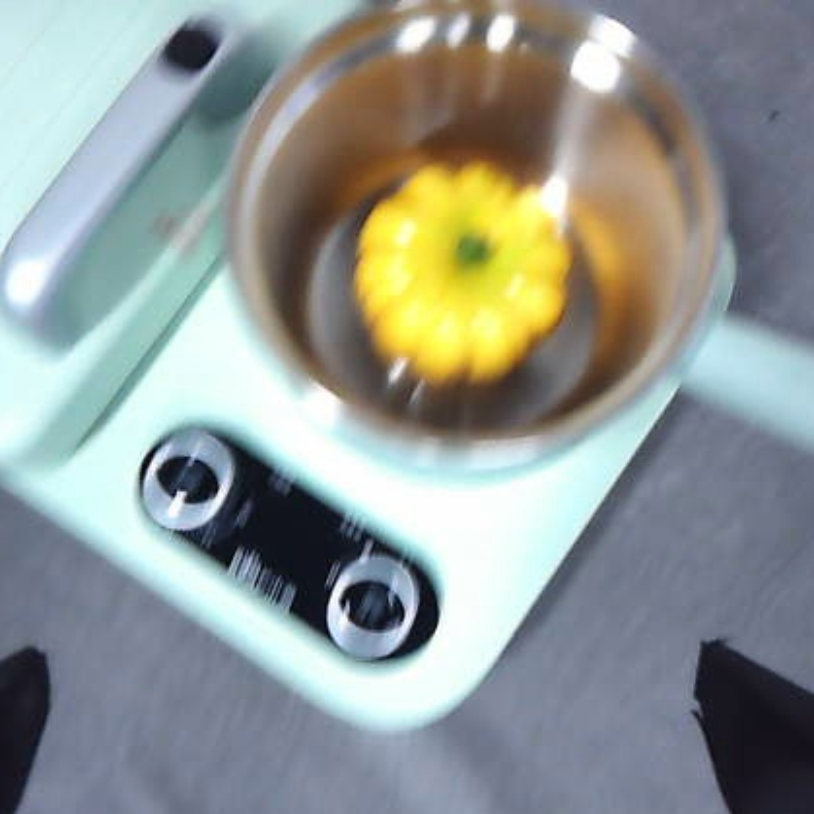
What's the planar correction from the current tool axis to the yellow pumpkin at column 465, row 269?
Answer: Move 0.032 metres right and 0.025 metres up.
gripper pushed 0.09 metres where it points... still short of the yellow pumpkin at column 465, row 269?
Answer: Yes
